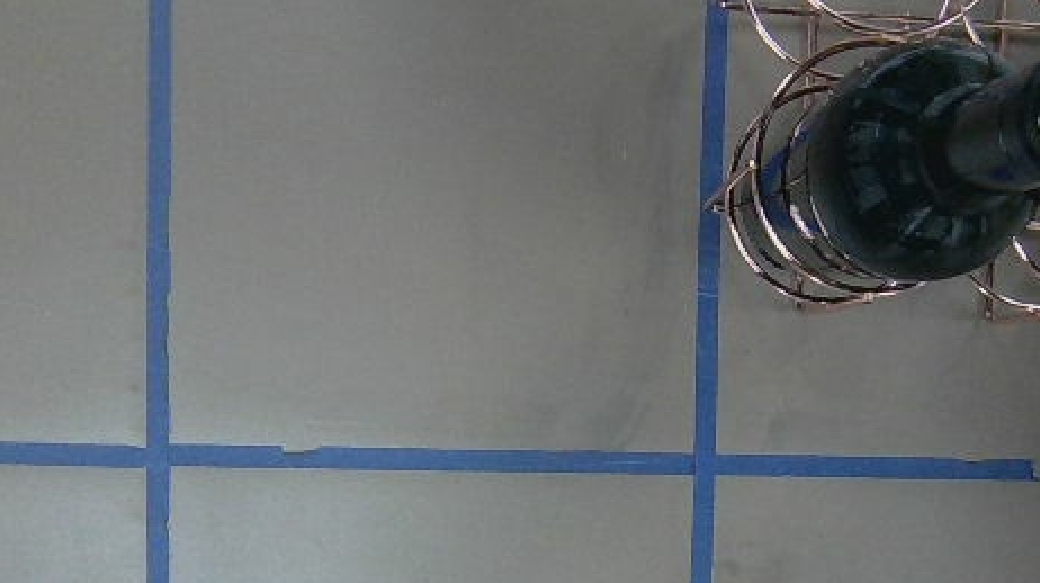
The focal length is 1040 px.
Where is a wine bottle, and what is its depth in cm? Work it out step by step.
Position in the image: (921, 165)
Opposite edges: (884, 52), (1019, 232)
Span in the image = √((1019 - 884)² + (232 - 52)²) = 225 px
Physical span ≈ 6.5 cm
Depth = focal length · physical span / span in the image = 1040 · 6.5 / 225 = 30.0 cm
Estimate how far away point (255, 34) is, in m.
0.451
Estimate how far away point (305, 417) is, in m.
0.464
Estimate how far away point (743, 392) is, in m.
0.472
